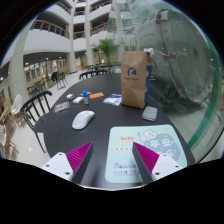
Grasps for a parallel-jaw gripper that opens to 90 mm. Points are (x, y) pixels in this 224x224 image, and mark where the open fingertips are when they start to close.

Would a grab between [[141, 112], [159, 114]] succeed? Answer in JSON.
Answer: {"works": true}

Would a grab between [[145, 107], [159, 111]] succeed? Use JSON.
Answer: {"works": false, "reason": "blocked"}

